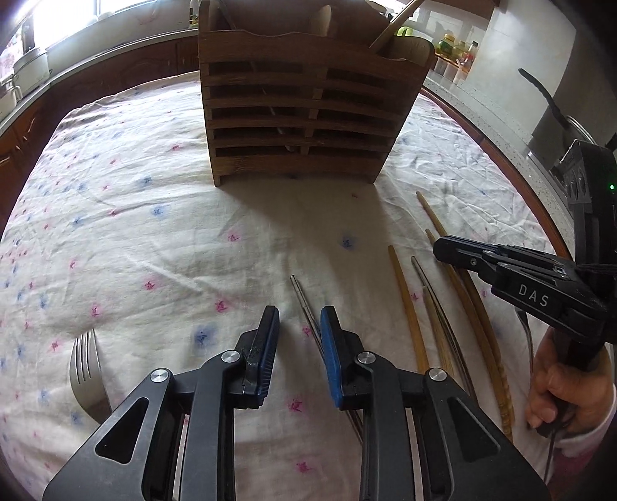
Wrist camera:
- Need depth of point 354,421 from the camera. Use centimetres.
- Roughly 10.0 centimetres.
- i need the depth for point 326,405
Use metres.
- Approximately 0.104 metres.
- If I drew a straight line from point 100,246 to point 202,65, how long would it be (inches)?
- 5.4 inches or so.
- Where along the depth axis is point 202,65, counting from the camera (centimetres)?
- Maybe 9.2 centimetres.
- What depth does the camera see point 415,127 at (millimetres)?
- Depth: 300 millimetres.
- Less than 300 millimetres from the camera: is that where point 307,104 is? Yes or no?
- Yes
